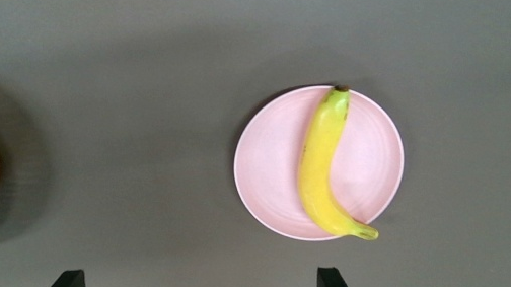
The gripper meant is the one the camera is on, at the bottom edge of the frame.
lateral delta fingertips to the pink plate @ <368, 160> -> Right by 18.6 cm.
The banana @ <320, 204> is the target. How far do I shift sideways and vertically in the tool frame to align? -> Right by 12.4 cm / down by 6.0 cm.
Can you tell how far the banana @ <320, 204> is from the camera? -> 46.4 cm.
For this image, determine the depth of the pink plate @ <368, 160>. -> 47.7 cm.
